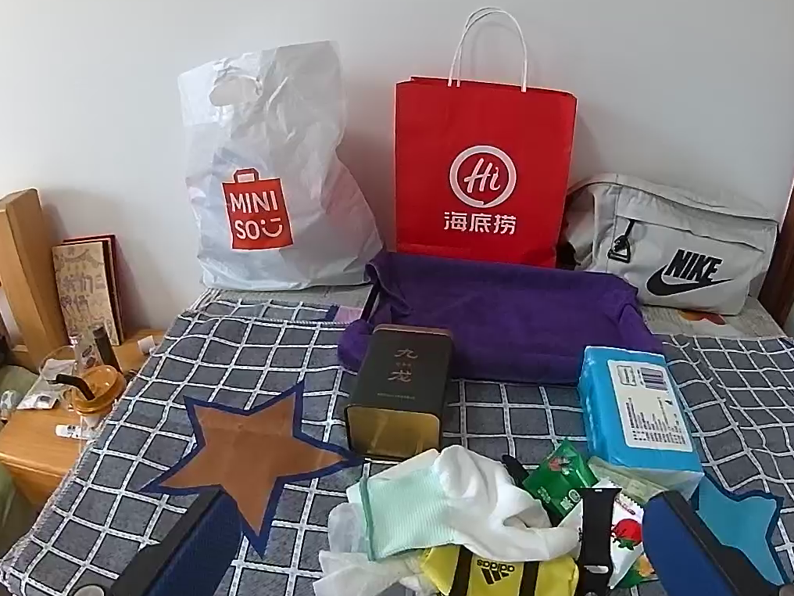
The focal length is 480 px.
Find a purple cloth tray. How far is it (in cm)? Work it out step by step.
Pixel: (506, 314)
Endpoints: (361, 311), (650, 330)
Span in pixels = √((650 − 361)² + (330 − 311)²) = 290 px
Real span ≈ 35.0 cm
Depth = focal length × real span / span in pixels = 480 × 35.0 / 290 = 57.9 cm
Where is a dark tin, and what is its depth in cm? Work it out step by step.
Pixel: (400, 388)
Endpoints: (352, 388), (444, 400)
Span in pixels = √((444 − 352)² + (400 − 388)²) = 93 px
Real span ≈ 7.7 cm
Depth = focal length × real span / span in pixels = 480 × 7.7 / 93 = 39.7 cm
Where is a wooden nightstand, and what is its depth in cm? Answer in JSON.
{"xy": [36, 447], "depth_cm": 56.0}
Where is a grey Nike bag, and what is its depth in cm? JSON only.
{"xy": [676, 245], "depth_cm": 61.0}
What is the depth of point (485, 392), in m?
0.491
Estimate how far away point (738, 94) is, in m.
0.594
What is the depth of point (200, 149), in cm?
49.5
